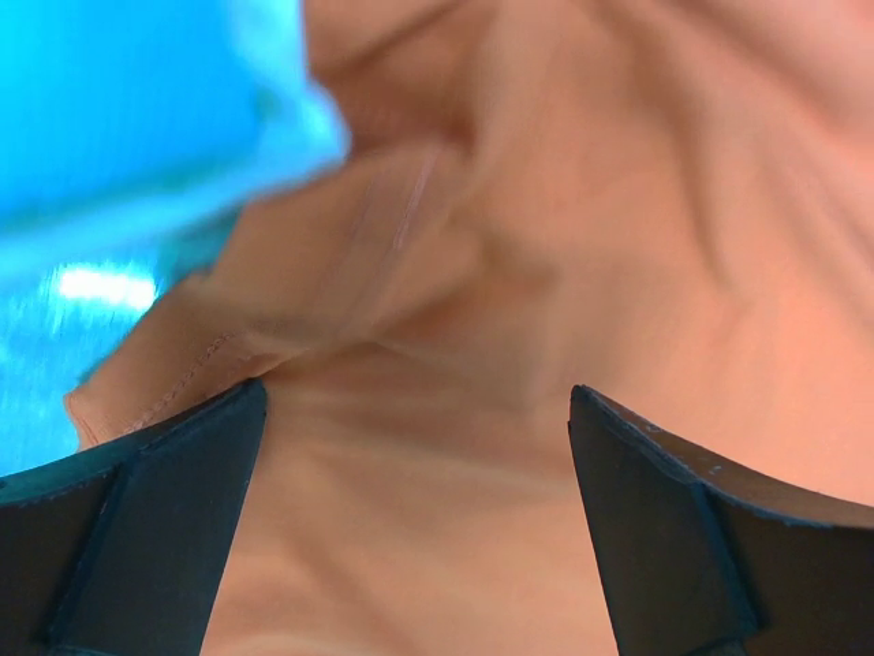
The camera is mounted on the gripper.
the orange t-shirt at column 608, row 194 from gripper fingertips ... 0.081 m
